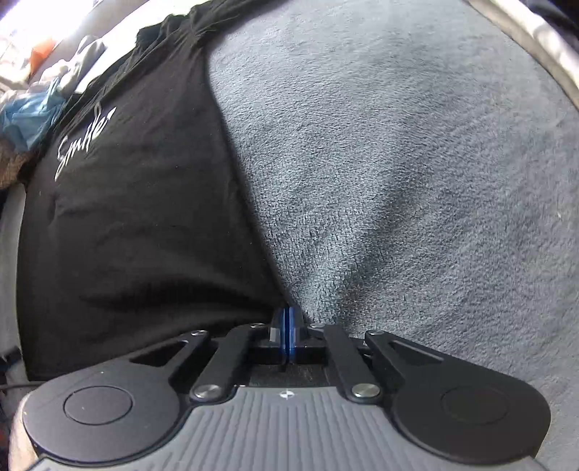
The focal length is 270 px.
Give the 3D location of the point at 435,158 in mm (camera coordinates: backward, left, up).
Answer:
(-151, -90, 59)

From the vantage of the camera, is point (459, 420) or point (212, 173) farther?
point (212, 173)

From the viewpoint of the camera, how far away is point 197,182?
0.678 ft

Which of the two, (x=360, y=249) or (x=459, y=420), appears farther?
(x=360, y=249)

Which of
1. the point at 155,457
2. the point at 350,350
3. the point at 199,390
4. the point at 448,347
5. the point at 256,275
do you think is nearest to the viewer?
the point at 155,457

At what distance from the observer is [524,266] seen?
0.118 metres

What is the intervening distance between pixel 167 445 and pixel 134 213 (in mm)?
228

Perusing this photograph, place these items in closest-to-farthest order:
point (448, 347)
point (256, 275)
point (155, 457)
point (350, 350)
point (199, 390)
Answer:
point (155, 457), point (199, 390), point (350, 350), point (448, 347), point (256, 275)

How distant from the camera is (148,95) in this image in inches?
10.53

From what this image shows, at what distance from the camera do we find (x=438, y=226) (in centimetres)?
14.4

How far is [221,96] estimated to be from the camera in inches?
9.15

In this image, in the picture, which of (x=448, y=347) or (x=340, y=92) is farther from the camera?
(x=340, y=92)

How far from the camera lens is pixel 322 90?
0.191 meters

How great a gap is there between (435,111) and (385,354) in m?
0.171

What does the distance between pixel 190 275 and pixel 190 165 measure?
97 mm

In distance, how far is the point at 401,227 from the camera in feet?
0.502

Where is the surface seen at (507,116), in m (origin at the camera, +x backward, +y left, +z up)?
(-0.138, -0.160, 0.101)

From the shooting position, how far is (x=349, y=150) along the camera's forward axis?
0.174m

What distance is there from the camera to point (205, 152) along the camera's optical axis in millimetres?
214

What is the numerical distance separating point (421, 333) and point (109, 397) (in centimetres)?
14.7

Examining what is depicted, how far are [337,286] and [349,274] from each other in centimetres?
1.0

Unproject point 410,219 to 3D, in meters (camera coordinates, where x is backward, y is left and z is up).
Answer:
(-0.152, -0.069, 0.018)

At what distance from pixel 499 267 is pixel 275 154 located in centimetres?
17.4
